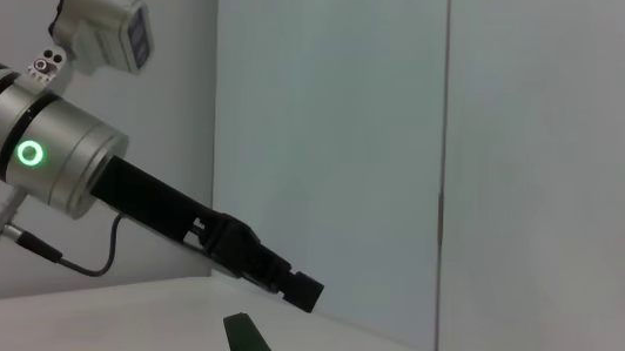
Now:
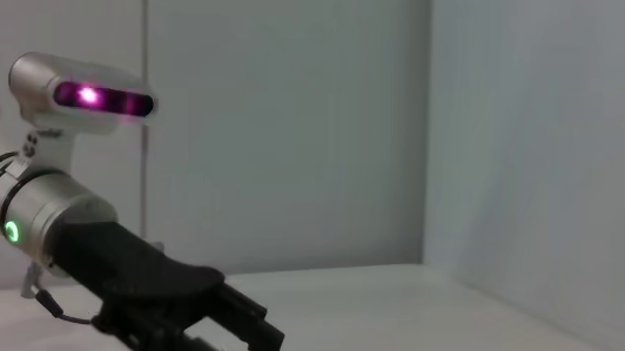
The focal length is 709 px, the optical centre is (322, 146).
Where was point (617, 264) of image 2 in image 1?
[391, 253]
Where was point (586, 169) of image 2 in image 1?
[362, 168]
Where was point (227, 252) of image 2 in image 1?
out of view
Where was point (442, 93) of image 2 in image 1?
[226, 105]
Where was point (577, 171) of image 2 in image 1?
[354, 171]
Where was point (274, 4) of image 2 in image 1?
[44, 9]
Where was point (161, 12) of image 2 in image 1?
out of view
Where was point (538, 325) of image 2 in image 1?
[324, 321]
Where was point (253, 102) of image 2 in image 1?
hidden
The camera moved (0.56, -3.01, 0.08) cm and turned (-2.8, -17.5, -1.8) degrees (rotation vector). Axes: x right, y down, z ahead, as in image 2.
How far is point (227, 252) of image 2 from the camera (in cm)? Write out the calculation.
In image 1: out of view, so can't triangulate
Estimated depth ≈ 88.9 cm
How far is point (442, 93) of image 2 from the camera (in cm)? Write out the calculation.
In image 1: (226, 105)
Lens distortion: small
Corrected for the turn = (226, 105) rotated by (2.8, 17.5, 1.8) degrees = (446, 70)
Parallax in y = 70 − 93 = -23 px
Pixels from centre = 70 − 146 = -76 px
Depth = (focal length × move down − pixels from centre × move ahead) / parallax = (709 × (-3.01) − (-76) × 0.08) / (-23) = (-2134.09 − (-6.08)) / (-23) = -2128.01 / (-23) = 92.5 cm
